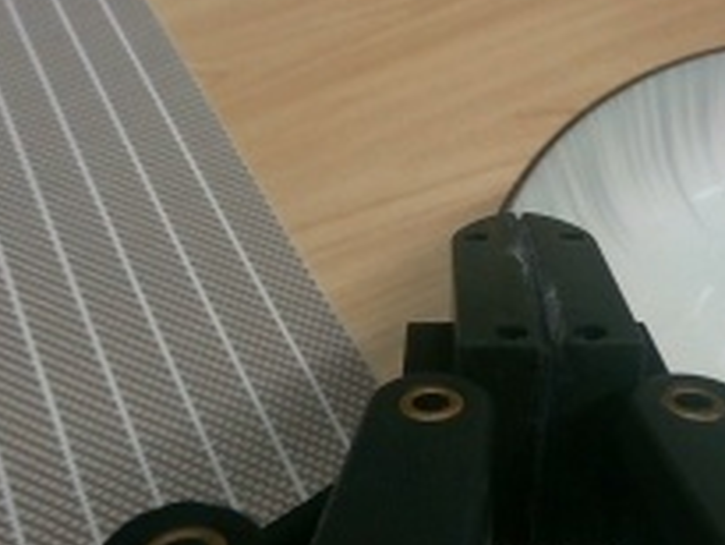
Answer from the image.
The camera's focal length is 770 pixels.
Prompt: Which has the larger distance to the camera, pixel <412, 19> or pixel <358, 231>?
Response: pixel <412, 19>

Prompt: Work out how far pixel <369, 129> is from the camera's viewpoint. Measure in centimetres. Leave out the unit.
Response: 21.7

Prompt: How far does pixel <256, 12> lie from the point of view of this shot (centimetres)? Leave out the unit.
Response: 24.6

